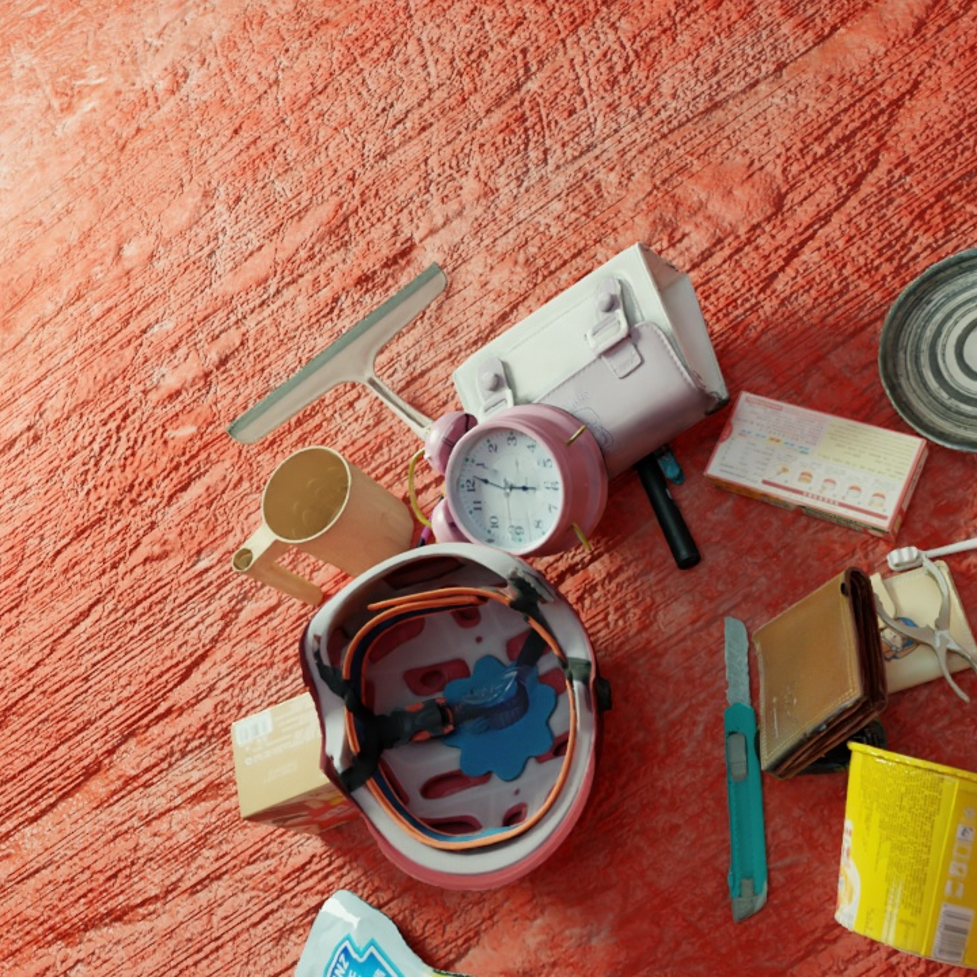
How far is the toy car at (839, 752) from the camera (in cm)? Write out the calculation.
Opposite edges: (800, 774), (879, 719)
True size across the line of sight ≈ 6.7 cm
Size in the image = √((879 − 800)² + (774 − 719)²) = 96 px
Focal length ≈ 1250 px
Distance = focal length × true size / size in the image = 1250 × 6.7 / 96 = 87.2 cm
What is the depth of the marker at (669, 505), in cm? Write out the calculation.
Opposite edges: (644, 457), (692, 567)
True size across the line of sight ≈ 9.5 cm
Size in the image = √((692 − 644)² + (567 − 457)²) = 120 px
Distance = focal length × true size / size in the image = 1250 × 9.5 / 120 = 99.0 cm
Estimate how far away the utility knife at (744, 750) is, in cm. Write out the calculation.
Opposite edges: (738, 619), (750, 917)
True size across the line of sight ≈ 21.2 cm
Size in the image = √((750 − 738)² + (917 − 619)²) = 298 px
Distance = focal length × true size / size in the image = 1250 × 21.2 / 298 = 88.9 cm
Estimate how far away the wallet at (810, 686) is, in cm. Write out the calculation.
Opposite edges: (857, 568), (777, 777)
True size across the line of sight ≈ 14.8 cm
Size in the image = √((857 − 777)² + (777 − 568)²) = 224 px
Distance = focal length × true size / size in the image = 1250 × 14.8 / 224 = 82.6 cm
